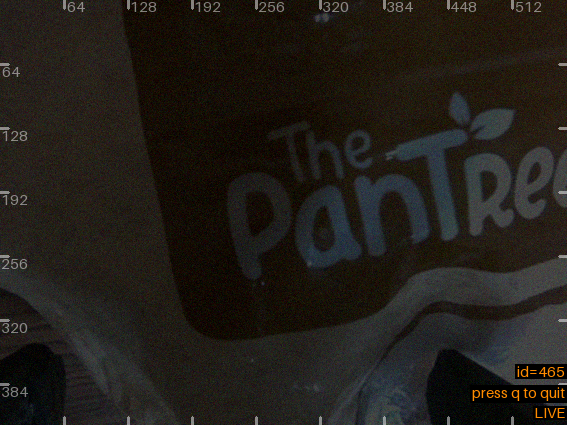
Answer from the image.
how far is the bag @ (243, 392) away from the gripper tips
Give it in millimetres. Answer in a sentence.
Distance from the claw tips to the bag @ (243, 392) is estimated at 8 millimetres.
